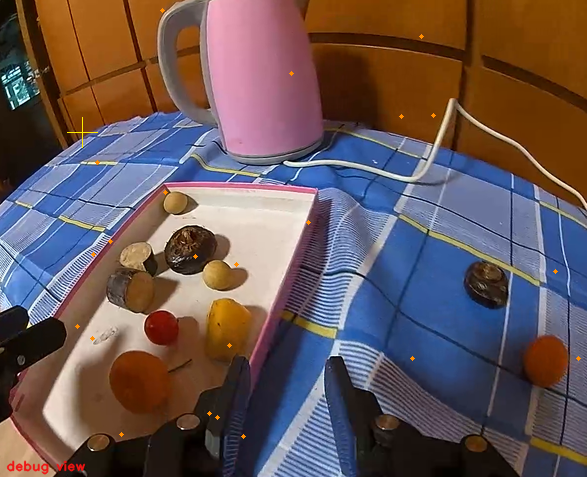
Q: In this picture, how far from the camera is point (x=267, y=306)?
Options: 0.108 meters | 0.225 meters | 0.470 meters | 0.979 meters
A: 0.225 meters
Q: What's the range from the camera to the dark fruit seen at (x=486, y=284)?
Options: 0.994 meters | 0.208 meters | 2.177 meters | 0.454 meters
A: 0.208 meters
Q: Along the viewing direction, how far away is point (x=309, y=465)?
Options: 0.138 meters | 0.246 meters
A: 0.138 meters
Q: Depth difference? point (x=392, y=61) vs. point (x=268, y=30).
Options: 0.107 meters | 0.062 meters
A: 0.107 meters
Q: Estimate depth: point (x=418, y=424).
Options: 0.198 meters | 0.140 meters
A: 0.140 meters
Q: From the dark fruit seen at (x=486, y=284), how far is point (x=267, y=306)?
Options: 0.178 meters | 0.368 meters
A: 0.178 meters
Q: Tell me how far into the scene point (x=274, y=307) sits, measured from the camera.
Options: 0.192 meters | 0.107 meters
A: 0.192 meters
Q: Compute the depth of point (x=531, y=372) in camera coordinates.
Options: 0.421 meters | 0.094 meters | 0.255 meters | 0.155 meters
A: 0.155 meters
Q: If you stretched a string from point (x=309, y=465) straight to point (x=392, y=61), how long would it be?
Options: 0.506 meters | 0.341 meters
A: 0.506 meters
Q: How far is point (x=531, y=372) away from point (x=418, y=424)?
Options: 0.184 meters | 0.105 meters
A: 0.105 meters
